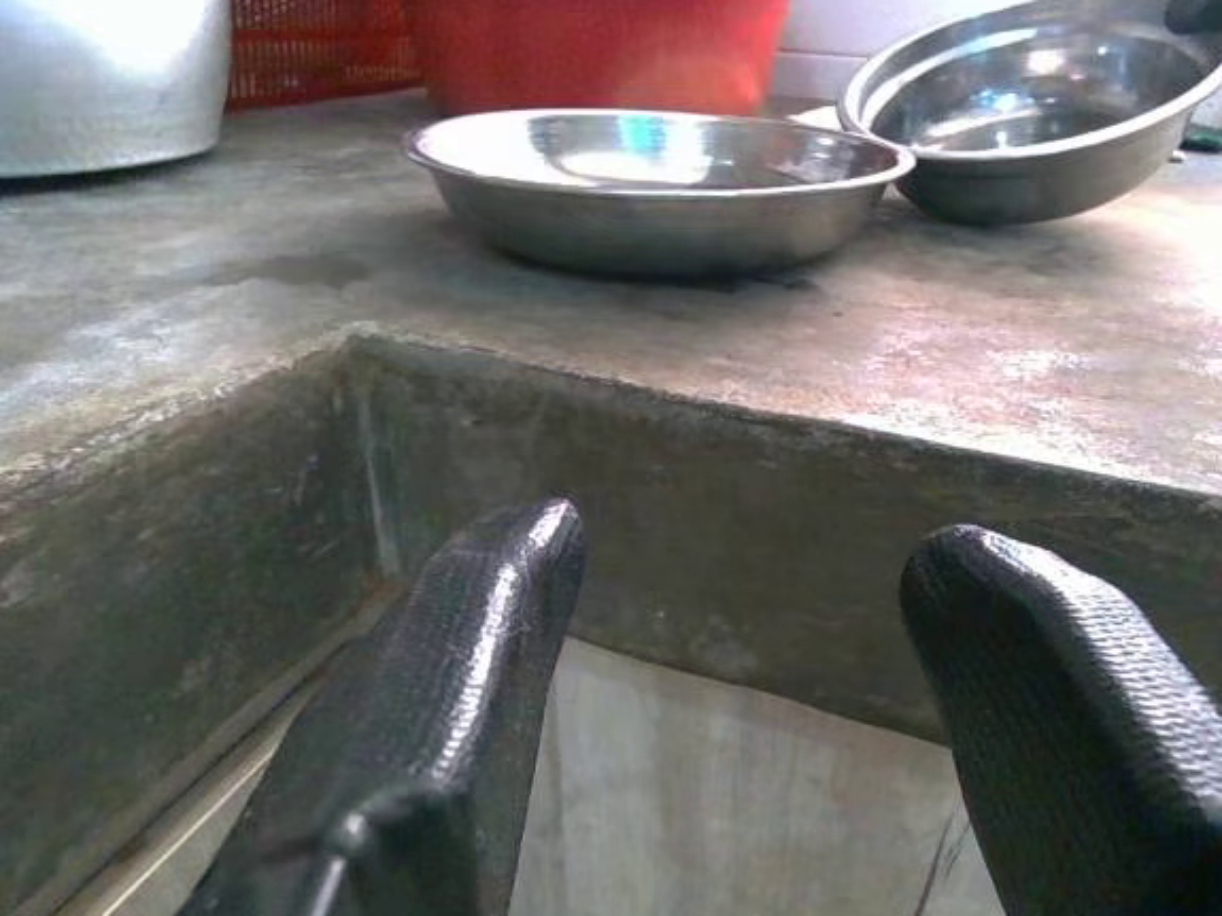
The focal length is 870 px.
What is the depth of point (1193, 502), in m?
0.156
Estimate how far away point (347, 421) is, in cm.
21.3
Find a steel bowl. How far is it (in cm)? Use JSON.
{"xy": [772, 205], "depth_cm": 22.6}
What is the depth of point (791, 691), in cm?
21.3
